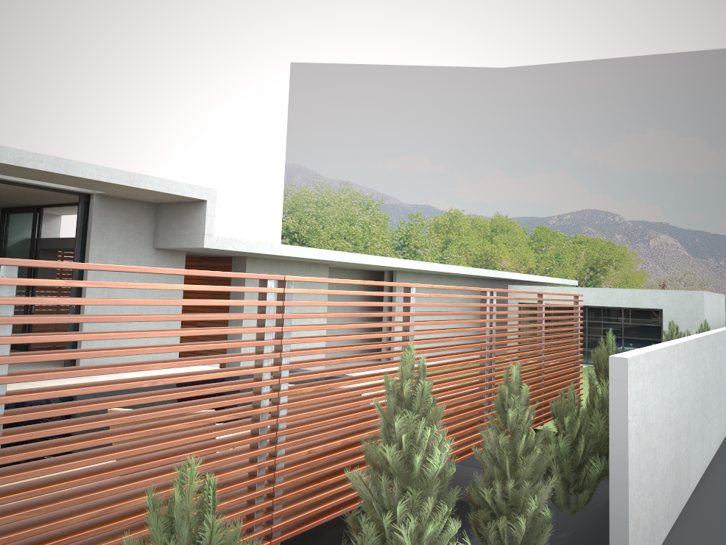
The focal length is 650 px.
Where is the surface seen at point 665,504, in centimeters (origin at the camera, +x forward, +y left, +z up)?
(825, -370, -282)

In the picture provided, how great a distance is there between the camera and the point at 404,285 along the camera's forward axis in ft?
18.9

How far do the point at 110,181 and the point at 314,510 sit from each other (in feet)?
25.6

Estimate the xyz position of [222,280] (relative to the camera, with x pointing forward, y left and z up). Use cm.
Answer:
(1697, 365, -19)

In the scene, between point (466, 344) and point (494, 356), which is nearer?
point (466, 344)

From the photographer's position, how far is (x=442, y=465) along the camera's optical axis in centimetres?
416

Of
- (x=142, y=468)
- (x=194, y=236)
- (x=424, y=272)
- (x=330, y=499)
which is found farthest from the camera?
(x=424, y=272)

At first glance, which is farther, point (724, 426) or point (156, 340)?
point (724, 426)

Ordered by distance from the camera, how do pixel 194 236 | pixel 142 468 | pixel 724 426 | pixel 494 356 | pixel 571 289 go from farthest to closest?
pixel 571 289, pixel 724 426, pixel 194 236, pixel 494 356, pixel 142 468

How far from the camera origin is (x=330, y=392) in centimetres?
501

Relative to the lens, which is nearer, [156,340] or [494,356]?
[494,356]

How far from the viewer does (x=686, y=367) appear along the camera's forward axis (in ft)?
32.6

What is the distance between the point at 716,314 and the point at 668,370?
61.8 ft

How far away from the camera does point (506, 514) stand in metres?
5.59

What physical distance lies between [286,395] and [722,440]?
1282 centimetres

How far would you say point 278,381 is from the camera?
4.38 metres

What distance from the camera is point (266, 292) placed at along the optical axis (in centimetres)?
426

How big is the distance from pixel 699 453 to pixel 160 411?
1017 cm

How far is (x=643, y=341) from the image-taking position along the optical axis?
22.9 meters

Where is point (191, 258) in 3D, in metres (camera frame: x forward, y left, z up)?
(17.12, 4.50, 0.38)

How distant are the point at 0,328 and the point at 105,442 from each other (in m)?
0.80

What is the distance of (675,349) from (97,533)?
806 centimetres

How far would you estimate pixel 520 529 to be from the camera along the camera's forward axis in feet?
18.0
